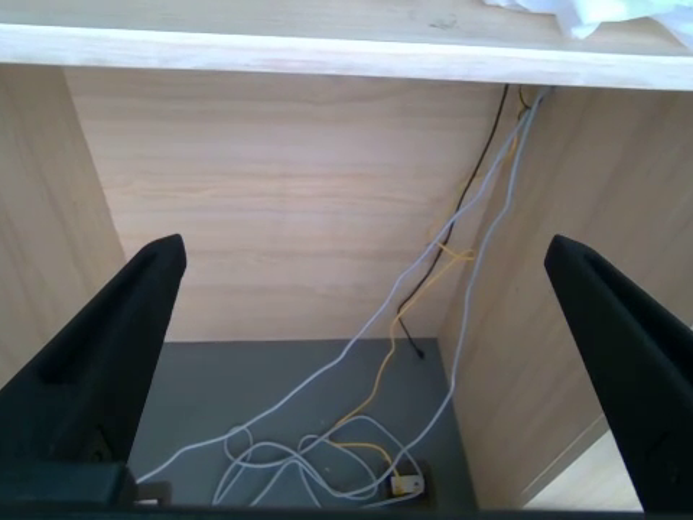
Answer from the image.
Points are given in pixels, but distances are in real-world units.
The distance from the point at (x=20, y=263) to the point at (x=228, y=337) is 664 millimetres.
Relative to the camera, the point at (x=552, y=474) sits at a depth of 776 millimetres.
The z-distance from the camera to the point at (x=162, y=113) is 813 millimetres.
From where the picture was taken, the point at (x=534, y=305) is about 826 millimetres away.
